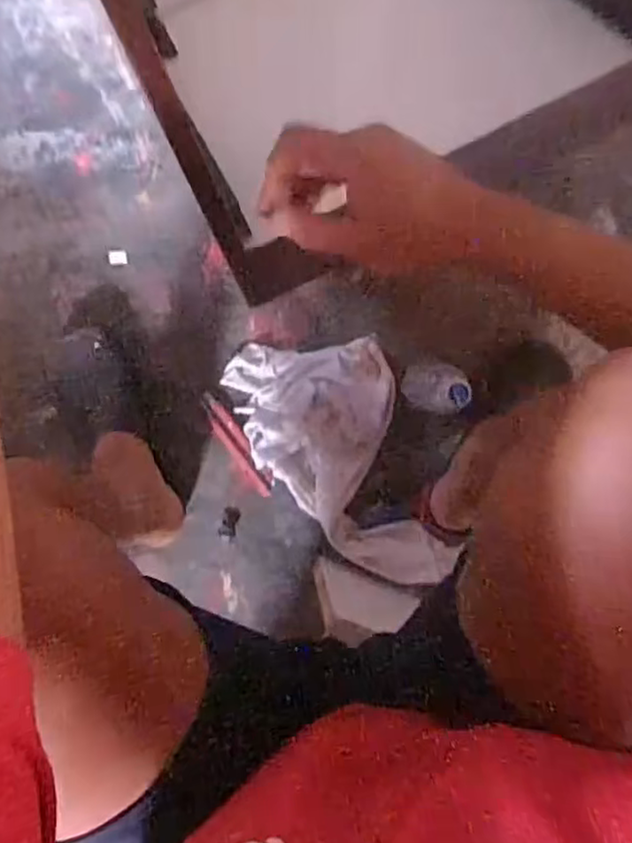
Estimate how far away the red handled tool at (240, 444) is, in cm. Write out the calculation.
Opposite edges: (205, 393), (266, 496)
Real size parallel to the image plane ≈ 15.5 cm
Size in pixels = √((266 − 205)² + (496 − 393)²) = 120 px
Focal length ≈ 670 px
Depth = focal length × real size ÷ size in pixels = 670 × 15.5 ÷ 120 = 86.5 cm
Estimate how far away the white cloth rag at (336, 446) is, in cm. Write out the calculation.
Opposite edges: (296, 351), (397, 584)
Real size parallel to the image plane ≈ 32.1 cm
Size in pixels = √((397 − 296)² + (584 − 351)²) = 254 px
Depth = focal length × real size ÷ size in pixels = 670 × 32.1 ÷ 254 = 84.7 cm
